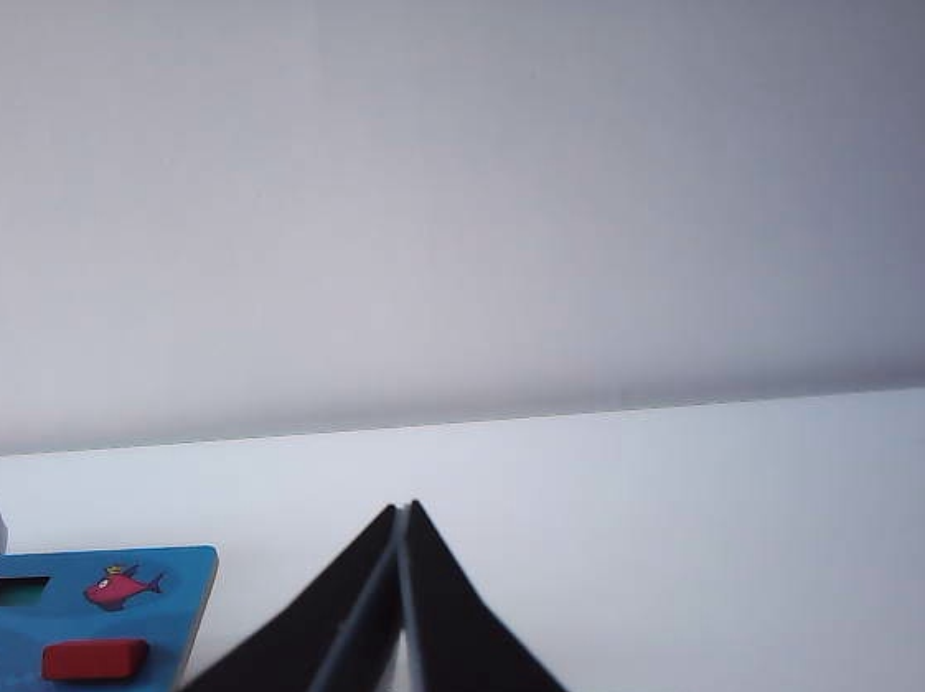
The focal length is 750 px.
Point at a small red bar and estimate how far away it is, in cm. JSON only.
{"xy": [98, 658], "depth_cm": 26.4}
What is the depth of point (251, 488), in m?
0.53
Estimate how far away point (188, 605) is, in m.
0.29
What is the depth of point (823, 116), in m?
0.53
